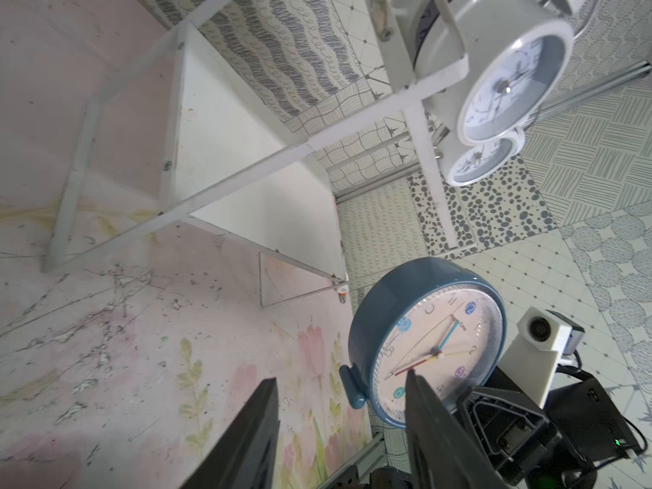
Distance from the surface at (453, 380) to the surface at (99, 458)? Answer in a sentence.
The segment joining the surface at (99, 458) and the surface at (453, 380) has a length of 31.3 centimeters.
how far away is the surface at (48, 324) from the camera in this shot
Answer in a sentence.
The surface at (48, 324) is at a depth of 25.2 centimeters.
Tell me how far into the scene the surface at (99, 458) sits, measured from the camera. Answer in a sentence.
Relative to the camera, the surface at (99, 458) sits at a depth of 25.6 centimeters.
